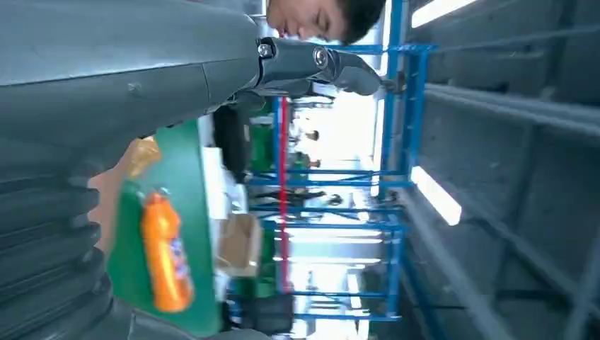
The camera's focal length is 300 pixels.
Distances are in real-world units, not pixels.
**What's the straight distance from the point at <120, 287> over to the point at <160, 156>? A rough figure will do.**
258 millimetres

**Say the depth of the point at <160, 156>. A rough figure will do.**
632 millimetres

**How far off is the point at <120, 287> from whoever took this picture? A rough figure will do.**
542 millimetres

